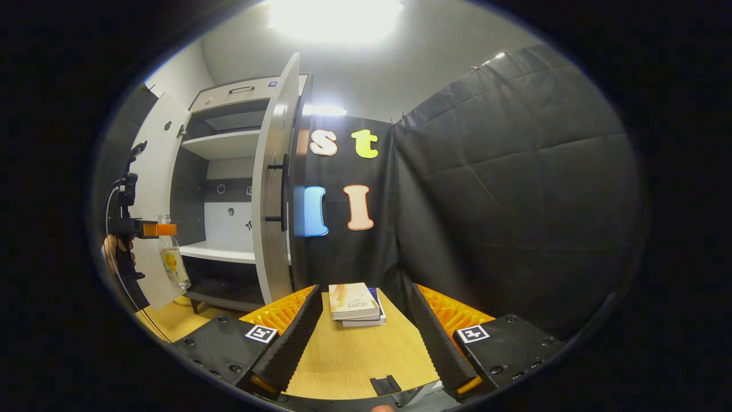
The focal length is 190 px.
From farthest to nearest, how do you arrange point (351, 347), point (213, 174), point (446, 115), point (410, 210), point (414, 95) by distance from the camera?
point (414, 95)
point (410, 210)
point (446, 115)
point (213, 174)
point (351, 347)

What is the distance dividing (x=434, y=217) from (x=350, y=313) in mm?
686

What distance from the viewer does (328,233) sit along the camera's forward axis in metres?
1.024

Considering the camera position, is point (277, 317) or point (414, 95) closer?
point (277, 317)

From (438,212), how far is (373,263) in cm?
55.4

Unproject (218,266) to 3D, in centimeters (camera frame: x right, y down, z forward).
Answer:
(-71.3, 31.6, 62.7)

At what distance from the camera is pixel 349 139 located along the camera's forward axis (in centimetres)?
123.0

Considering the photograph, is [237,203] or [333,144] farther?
[333,144]

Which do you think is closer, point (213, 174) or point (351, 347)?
point (351, 347)

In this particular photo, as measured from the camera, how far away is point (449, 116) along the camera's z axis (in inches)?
30.54

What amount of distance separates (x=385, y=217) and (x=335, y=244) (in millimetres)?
396

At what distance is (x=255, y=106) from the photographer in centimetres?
50.0

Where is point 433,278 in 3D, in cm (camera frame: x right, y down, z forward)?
(38.0, 43.1, 89.0)

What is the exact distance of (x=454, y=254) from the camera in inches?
31.01

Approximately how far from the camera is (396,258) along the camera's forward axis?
3.783 feet

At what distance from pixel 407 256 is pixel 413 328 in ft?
1.906

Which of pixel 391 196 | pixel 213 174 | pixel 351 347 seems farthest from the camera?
pixel 391 196

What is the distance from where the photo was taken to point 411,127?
1.128m

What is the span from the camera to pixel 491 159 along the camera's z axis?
585mm

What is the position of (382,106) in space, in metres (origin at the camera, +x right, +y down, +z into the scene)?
(0.242, -1.640, 2.160)

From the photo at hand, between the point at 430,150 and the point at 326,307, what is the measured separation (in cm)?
108.2

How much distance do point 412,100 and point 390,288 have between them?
2535mm

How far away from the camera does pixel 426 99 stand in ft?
3.062
